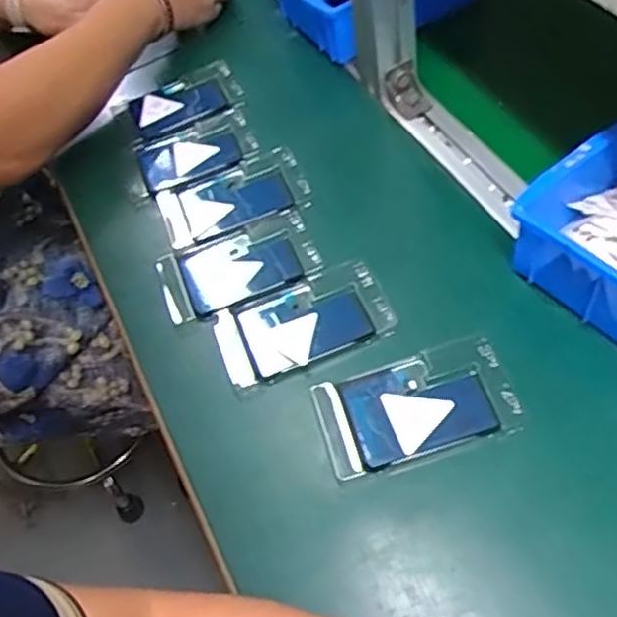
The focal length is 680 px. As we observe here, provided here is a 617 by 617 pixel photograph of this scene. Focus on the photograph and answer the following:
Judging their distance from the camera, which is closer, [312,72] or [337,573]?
[337,573]

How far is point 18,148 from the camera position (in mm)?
562

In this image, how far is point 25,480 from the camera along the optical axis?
113.7 cm

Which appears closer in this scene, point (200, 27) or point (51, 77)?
point (51, 77)

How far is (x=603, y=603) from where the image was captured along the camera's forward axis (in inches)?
14.51

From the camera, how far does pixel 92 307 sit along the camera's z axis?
76.5 cm

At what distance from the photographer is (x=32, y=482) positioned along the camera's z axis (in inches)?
44.67

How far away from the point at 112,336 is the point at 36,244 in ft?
0.48

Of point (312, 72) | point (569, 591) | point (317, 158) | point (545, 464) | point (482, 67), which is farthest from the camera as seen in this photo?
point (482, 67)

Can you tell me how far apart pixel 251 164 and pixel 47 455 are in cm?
79.6

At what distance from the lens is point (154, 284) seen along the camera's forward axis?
1.696 ft

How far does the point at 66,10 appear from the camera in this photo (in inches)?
28.31

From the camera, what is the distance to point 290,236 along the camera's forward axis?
1.783 feet

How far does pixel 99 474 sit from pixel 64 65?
2.322ft

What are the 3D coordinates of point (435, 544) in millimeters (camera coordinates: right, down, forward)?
(74, 138, 399)

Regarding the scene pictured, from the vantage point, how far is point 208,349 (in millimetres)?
507

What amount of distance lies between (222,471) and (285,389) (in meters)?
0.07

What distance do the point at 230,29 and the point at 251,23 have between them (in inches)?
0.91

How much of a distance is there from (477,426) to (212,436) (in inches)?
7.09

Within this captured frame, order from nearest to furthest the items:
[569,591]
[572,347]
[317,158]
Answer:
[569,591]
[572,347]
[317,158]

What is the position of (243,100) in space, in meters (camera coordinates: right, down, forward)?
(-0.062, -0.198, 0.651)

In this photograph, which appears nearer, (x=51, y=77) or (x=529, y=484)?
(x=529, y=484)

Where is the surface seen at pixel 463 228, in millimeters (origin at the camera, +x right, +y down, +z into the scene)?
(145, -74, 640)
